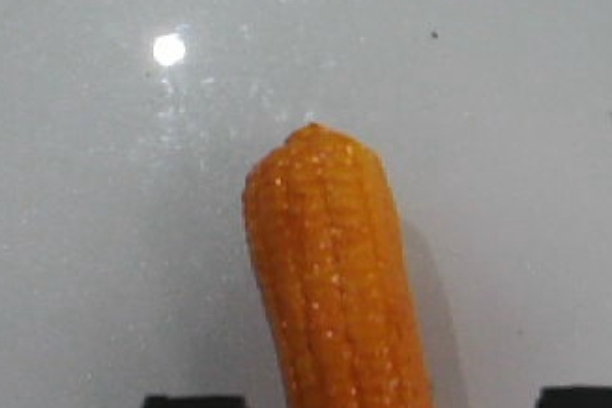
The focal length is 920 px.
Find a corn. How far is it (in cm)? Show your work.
Pixel: (350, 365)
Opposite edges: (288, 396), (426, 364)
Size in pixels = √((426 − 288)² + (396 − 364)²) = 142 px
True size ≈ 3.9 cm
Depth = focal length × true size ÷ size in pixels = 920 × 3.9 ÷ 142 = 25.3 cm
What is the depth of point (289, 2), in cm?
32.5
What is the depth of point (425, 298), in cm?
29.0
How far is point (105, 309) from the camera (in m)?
0.30
